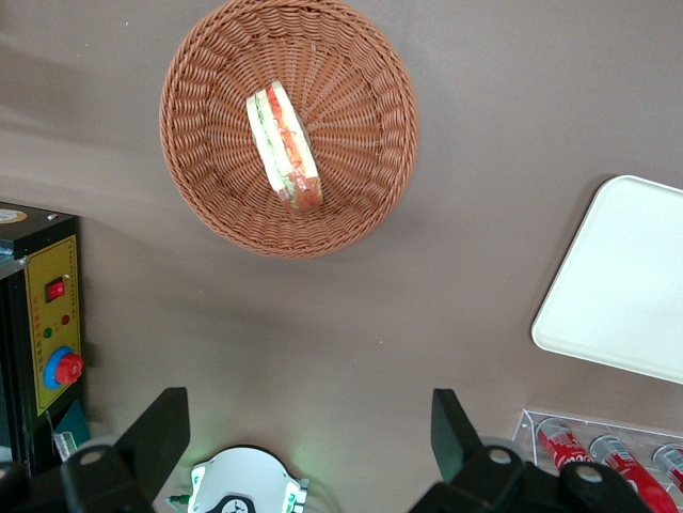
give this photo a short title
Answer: tabletop with food, drinks and a machine
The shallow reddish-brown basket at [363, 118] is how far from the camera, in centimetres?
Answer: 50.0 centimetres
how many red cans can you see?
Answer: there are three red cans.
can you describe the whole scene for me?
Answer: it's a view down onto a grey surface with a wrapped sandwich in a round woven basket near the top and a white tray on the right. a black machine with a yellow control panel sits on the left, and some red cans are in a clear container at the lower right. dark gripper fingers and a white rounded device show along the bottom edge.
